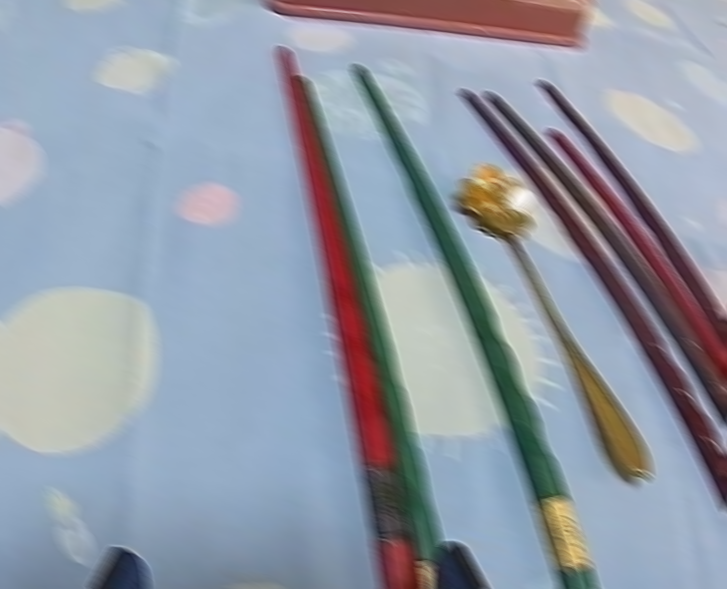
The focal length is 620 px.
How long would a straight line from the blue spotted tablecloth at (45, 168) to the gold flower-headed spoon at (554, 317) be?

approximately 0.184 m

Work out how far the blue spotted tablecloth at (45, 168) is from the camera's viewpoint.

approximately 0.200 m

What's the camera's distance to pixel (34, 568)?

approximately 0.119 m

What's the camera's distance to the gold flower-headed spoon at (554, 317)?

approximately 0.196 m

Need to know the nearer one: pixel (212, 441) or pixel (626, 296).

pixel (212, 441)

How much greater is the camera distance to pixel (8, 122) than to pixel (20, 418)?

approximately 0.071 m

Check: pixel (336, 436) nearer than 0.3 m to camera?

yes

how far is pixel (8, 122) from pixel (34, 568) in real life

approximately 0.179 m

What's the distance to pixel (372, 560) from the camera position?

approximately 0.137 m

